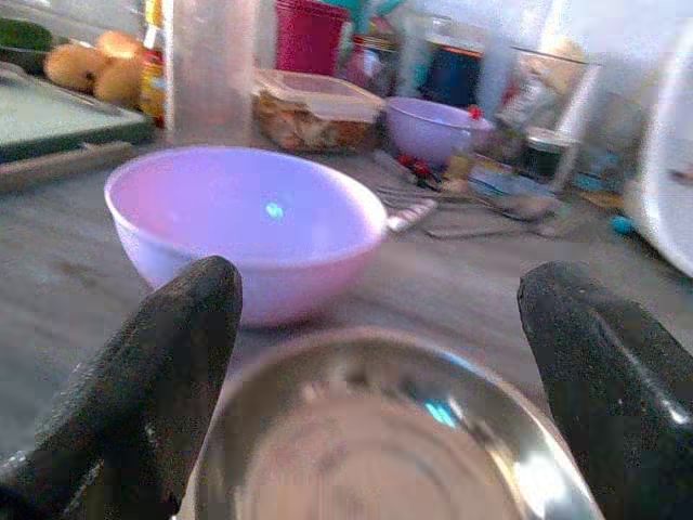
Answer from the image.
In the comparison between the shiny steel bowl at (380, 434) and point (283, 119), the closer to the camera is the shiny steel bowl at (380, 434).
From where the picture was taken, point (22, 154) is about 339 millimeters away.
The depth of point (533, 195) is 474 millimeters.
